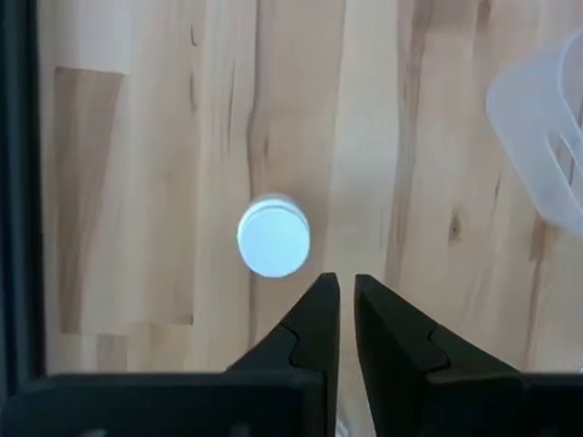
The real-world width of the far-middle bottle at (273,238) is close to 3.7cm.
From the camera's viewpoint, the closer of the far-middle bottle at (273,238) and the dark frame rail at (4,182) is the far-middle bottle.
